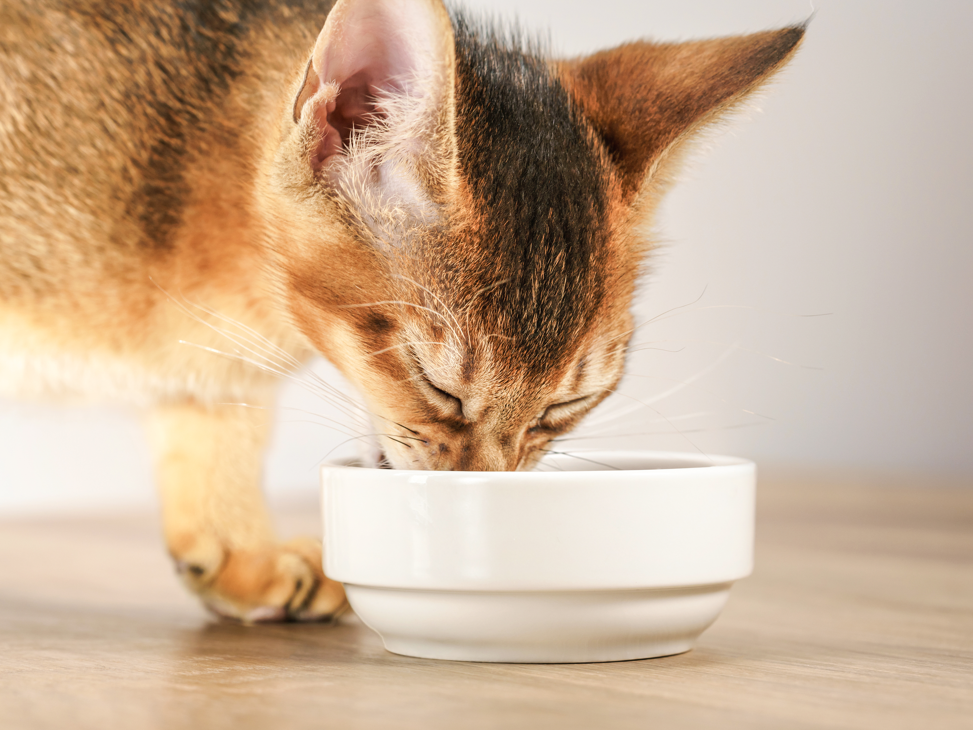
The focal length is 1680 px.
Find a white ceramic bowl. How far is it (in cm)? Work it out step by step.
Location: (543, 554)
Opposite edges: (324, 563), (750, 545)
Size in the image = √((750 - 324)² + (563 - 545)²) = 426 px
Real size ≈ 11.3 cm
Depth = focal length · real size / size in the image = 1680 · 11.3 / 426 = 44.6 cm
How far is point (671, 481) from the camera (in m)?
0.444
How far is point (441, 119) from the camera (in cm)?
49.2
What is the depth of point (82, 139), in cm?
56.5
